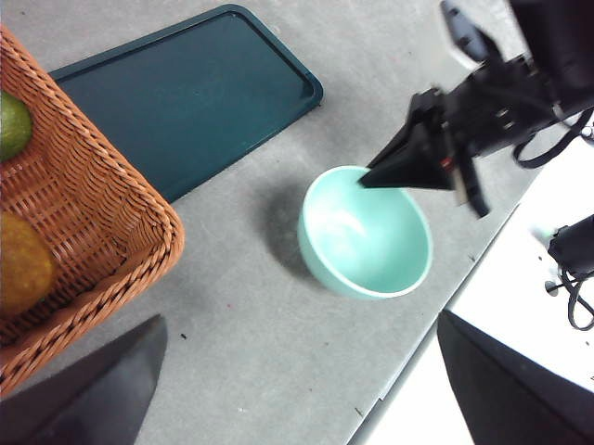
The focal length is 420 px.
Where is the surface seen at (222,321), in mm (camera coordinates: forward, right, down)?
(350, -68, 82)

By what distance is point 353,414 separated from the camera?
355mm

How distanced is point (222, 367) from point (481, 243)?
325mm

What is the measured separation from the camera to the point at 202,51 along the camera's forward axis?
1.523 ft

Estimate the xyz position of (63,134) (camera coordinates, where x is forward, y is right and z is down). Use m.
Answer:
(0.319, -0.181, -0.066)

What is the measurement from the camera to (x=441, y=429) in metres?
0.38

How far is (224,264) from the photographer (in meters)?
0.37

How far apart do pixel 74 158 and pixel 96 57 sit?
0.472 ft

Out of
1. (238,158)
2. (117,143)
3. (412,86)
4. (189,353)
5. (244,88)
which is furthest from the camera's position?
(412,86)

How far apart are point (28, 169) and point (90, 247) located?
3.24 inches

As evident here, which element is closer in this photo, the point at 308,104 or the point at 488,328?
the point at 488,328

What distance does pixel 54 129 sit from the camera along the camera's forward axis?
32.2 cm

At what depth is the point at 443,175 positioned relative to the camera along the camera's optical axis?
32.9cm

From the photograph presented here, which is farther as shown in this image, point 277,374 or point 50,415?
point 277,374

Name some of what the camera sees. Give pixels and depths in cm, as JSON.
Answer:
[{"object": "tray", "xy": [187, 96], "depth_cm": 43.0}]

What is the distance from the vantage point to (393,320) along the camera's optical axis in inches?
16.03

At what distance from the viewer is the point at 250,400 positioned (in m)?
0.33

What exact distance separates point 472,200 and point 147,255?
238 mm
